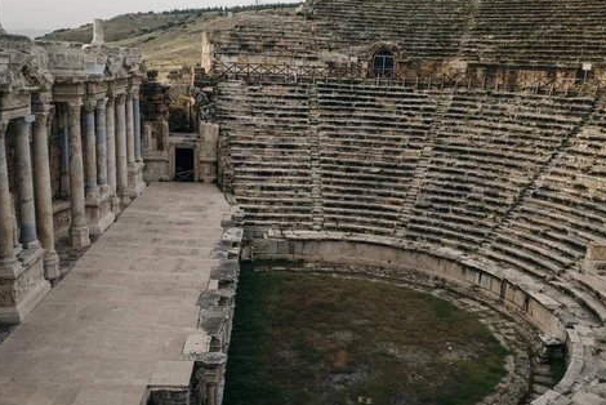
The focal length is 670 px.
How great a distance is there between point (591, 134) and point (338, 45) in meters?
12.2

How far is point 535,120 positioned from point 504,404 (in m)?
11.7

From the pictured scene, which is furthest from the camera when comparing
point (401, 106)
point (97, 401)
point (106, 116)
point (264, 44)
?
point (264, 44)

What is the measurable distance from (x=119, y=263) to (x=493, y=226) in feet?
32.6

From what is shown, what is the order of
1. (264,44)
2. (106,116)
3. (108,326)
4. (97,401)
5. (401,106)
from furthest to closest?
(264,44), (401,106), (106,116), (108,326), (97,401)

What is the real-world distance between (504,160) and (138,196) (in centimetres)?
1168

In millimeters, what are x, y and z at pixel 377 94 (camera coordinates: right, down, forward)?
(2682, -3894, 24214)

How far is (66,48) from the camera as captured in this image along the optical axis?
15610 mm

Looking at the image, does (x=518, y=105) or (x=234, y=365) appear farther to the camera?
(x=518, y=105)

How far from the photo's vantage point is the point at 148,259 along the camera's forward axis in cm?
1586

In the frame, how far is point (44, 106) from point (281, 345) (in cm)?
680

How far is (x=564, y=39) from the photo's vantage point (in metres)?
26.3

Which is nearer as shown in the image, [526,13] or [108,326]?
[108,326]

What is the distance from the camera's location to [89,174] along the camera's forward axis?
58.6 feet

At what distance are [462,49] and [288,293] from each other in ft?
51.4

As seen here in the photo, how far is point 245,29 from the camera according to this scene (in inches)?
1125

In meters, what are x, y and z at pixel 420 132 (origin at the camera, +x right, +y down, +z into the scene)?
(3.95, -2.35, 22.41)

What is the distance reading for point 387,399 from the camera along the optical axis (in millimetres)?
11915

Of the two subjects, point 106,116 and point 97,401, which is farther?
point 106,116

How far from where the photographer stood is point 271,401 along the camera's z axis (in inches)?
458

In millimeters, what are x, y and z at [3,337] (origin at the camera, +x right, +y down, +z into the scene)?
(-5159, 2319, 11538)

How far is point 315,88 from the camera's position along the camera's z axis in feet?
82.0

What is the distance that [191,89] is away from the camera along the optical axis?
25223mm
